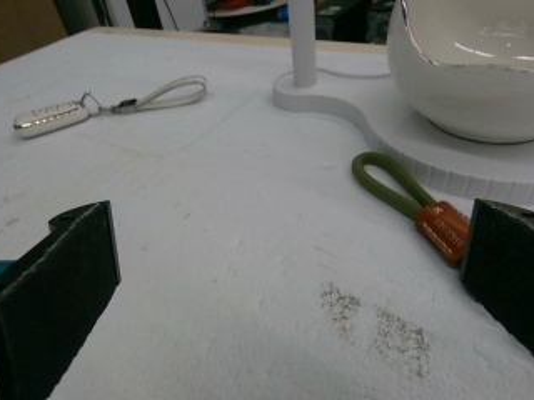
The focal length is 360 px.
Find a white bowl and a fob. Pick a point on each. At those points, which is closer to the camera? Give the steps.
White bowl: pixel (496, 95), depth ~ 17.7 cm
Fob: pixel (40, 120), depth ~ 34.0 cm
Compare the depths: 17.7 < 34.0
Closer to the camera: white bowl
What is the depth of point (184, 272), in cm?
19.4
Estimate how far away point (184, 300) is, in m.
0.180
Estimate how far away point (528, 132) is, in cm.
19.3
